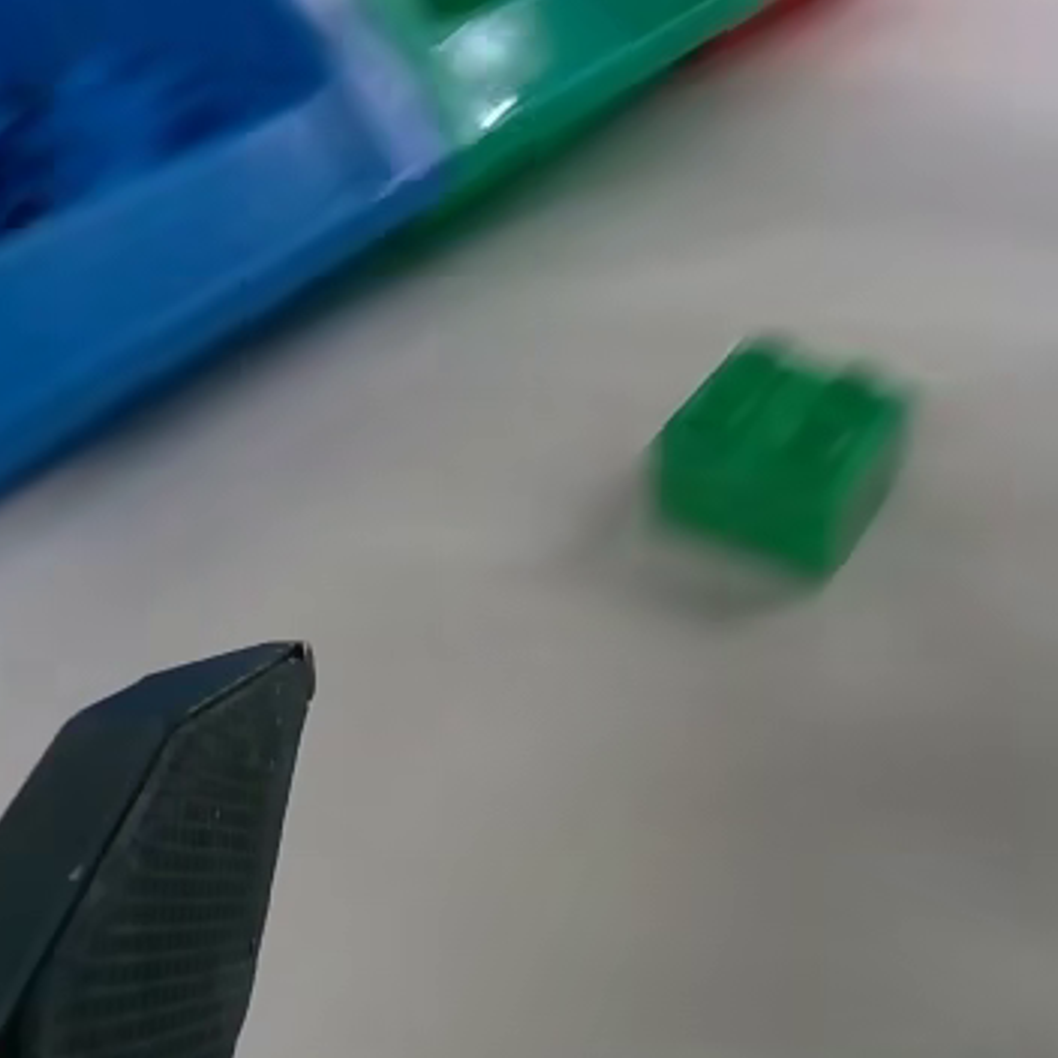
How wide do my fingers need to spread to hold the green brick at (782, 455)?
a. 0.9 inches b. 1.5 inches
b. 1.5 inches
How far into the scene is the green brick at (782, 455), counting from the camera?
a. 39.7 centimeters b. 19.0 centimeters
b. 19.0 centimeters
